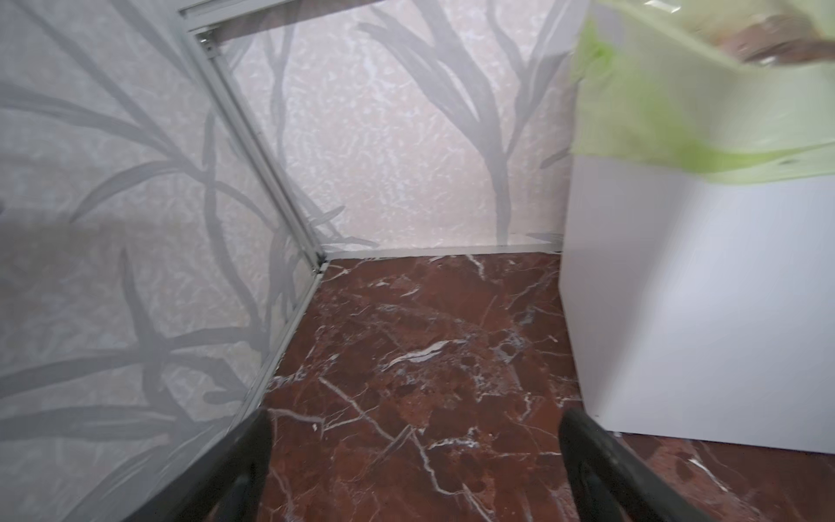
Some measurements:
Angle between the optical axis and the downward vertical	48 degrees
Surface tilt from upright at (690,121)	7 degrees
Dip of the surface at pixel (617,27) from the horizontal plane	75 degrees
